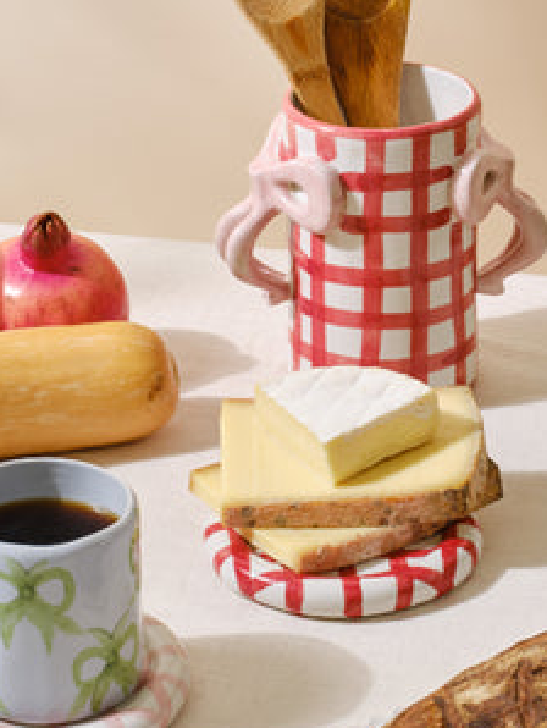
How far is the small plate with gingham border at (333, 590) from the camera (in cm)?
106.5
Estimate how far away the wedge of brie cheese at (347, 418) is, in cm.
111.8
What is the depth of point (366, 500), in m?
1.094
